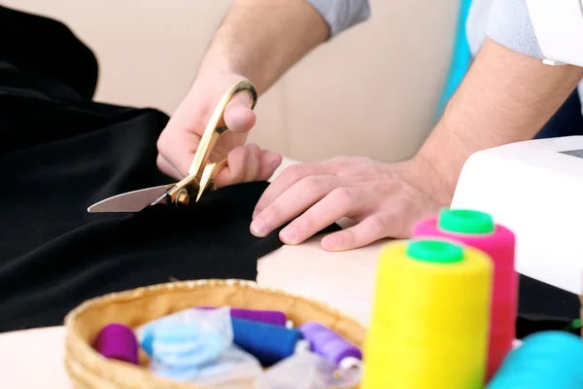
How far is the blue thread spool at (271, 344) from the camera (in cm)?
86.8
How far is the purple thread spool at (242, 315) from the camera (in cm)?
90.4
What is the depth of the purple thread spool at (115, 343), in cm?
86.0
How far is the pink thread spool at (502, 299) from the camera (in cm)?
84.1
